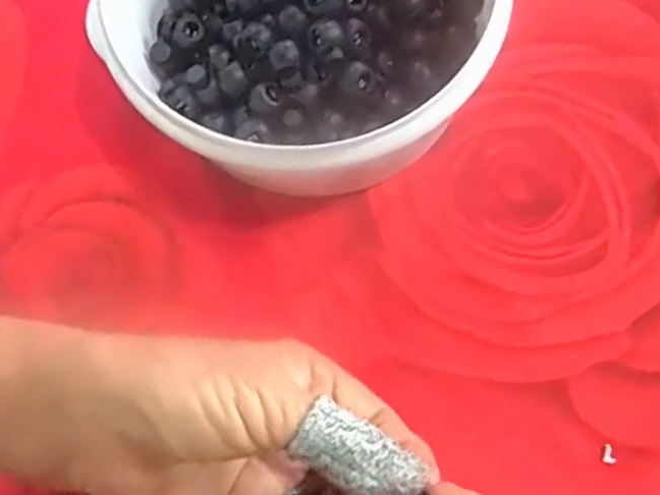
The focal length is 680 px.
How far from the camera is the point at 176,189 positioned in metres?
0.327

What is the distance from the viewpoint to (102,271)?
1.058 ft

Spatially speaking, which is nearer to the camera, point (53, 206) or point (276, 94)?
point (276, 94)

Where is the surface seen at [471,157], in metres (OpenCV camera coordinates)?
(0.067, -0.043, 0.320)

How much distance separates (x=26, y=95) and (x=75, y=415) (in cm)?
19.4

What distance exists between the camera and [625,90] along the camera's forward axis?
12.79 inches

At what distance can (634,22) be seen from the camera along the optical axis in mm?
334

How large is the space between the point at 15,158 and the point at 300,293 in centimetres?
15.6

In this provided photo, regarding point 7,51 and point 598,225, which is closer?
point 598,225

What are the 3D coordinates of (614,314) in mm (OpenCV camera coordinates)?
(128, 30, 298)

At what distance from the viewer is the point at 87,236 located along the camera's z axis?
327 millimetres

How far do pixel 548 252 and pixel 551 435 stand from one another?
82mm

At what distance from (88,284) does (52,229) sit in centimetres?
3.2

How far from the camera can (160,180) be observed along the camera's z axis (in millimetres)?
329

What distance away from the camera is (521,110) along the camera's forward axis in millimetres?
323

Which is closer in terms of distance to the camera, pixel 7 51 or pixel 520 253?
pixel 520 253

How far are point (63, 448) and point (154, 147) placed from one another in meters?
0.157

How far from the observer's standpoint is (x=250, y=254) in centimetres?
31.8

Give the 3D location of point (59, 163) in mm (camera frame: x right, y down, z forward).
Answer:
(-131, -41, 339)

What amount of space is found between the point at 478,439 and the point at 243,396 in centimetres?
12.4

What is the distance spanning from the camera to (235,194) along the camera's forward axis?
324 millimetres
